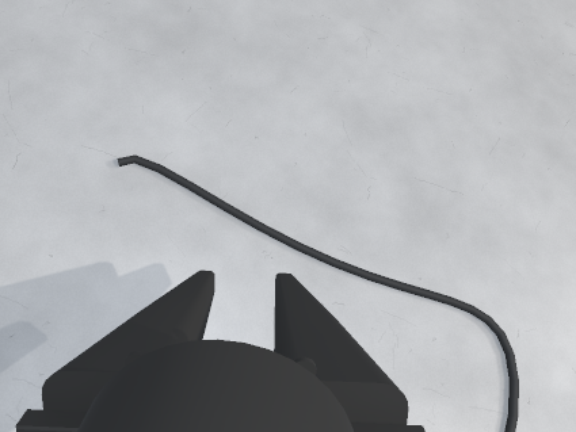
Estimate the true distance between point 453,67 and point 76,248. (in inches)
10.4 in
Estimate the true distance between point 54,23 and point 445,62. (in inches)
9.9 in
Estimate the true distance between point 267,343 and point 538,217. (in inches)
7.2 in
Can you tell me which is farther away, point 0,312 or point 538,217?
Point 538,217
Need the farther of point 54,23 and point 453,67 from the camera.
Point 453,67
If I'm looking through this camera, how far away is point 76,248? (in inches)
9.2 in
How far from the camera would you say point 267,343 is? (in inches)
9.5 in
